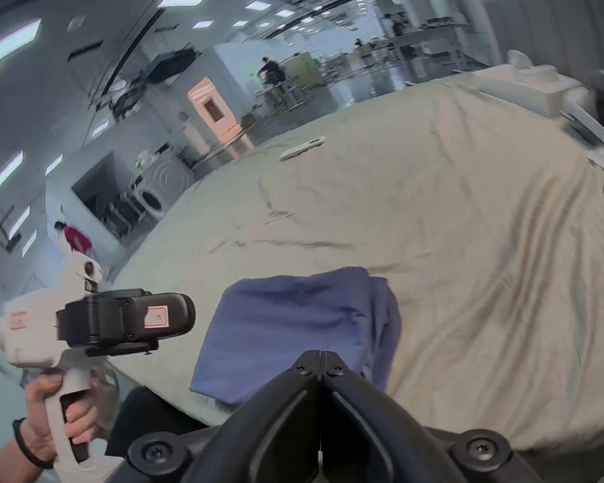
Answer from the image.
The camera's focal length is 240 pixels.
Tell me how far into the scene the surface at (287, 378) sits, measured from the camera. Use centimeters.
It's 7.8 centimetres away.
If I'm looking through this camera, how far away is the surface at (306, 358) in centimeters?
Maybe 9.5 centimetres.
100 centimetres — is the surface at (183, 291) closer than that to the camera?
yes
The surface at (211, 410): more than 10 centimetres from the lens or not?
yes
